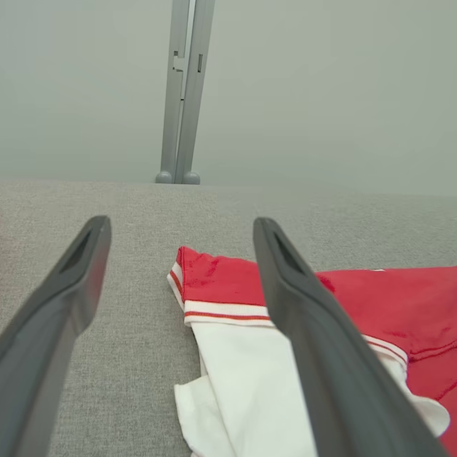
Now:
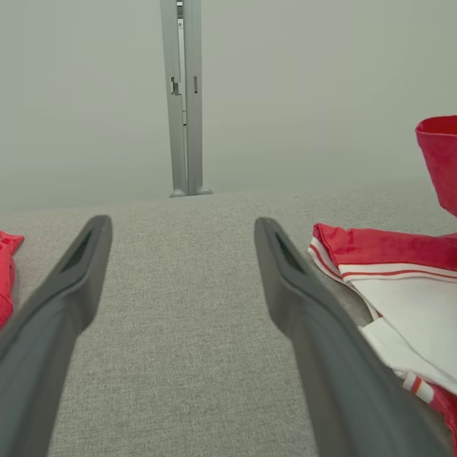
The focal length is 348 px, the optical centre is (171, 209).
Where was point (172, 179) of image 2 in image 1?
[161, 159]
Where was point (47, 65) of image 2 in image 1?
[42, 16]
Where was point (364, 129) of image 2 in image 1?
[360, 136]
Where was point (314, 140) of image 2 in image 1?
[310, 139]
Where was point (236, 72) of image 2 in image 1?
[244, 57]
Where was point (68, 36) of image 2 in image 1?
out of view
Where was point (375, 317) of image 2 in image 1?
hidden
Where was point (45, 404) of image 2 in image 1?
on the gripper
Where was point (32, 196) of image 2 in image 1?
[9, 157]
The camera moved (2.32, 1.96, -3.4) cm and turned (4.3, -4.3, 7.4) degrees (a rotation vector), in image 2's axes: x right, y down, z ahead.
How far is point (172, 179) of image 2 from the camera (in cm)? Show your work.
In image 1: (161, 159)
Lens distortion: small
With the camera's turn undone = (161, 159) rotated by (-4.3, 4.3, -7.4) degrees = (182, 185)
Shift in x = 182 - 172 = 10 px
Pixels from centre = 182 - 171 = 11 px
Depth = (focal length × move right - pixels from centre × move ahead) / shift = (348 × 2.32 - 11 × (-3.4)) / 10 = (807.36 - (-37.4)) / 10 = 844.76 / 10 = 84.5 cm
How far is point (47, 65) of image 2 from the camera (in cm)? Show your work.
In image 1: (42, 16)
Lens distortion: small
With the camera's turn undone = (42, 16) rotated by (-4.3, 4.3, -7.4) degrees = (54, 68)
Shift in x = 54 - 47 = 7 px, too small to triangulate
Depth by eye ≈ 69.5 cm
